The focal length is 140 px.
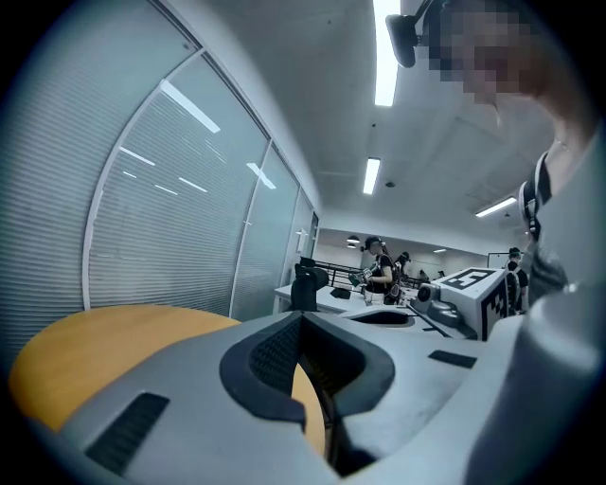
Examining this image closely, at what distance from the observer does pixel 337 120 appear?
202.3cm

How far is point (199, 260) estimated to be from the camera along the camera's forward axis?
88.4 centimetres

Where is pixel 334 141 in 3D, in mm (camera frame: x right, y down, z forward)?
(651, -2035, 2489)

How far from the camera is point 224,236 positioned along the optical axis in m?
1.082

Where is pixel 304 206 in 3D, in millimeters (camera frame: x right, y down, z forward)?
(41, -719, 2740)

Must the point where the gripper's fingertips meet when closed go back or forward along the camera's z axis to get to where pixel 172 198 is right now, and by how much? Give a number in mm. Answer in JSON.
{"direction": "forward", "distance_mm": 528}

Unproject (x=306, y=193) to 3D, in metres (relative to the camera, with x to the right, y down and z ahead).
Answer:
(0.077, -0.938, 2.646)

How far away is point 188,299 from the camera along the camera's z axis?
81.5cm

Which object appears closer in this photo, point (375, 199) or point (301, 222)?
point (301, 222)

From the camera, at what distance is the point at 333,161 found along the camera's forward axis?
305.4 centimetres

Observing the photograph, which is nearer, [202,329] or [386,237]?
[202,329]

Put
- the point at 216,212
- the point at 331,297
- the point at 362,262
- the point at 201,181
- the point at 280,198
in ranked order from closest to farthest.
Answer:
1. the point at 201,181
2. the point at 216,212
3. the point at 331,297
4. the point at 280,198
5. the point at 362,262

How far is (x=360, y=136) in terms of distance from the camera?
2266mm

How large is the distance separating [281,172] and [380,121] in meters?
1.996

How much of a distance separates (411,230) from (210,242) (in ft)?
15.068

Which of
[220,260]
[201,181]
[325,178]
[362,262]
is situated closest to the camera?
[201,181]

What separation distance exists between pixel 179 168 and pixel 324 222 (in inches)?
149.26

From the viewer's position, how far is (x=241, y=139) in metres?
1.010

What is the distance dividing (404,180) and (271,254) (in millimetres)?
3701

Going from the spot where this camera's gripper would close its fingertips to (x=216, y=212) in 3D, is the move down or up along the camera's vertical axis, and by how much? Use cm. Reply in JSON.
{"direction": "up", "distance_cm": 27.8}

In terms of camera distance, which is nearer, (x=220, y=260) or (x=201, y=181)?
(x=201, y=181)

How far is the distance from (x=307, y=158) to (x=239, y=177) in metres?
1.791

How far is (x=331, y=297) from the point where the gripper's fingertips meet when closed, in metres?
1.636

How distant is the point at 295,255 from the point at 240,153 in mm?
1979

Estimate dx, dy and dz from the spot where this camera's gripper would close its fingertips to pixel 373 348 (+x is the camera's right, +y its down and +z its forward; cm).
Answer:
(2.7, -0.2, -5.4)

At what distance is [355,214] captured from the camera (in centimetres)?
396.8

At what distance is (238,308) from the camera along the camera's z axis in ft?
4.350
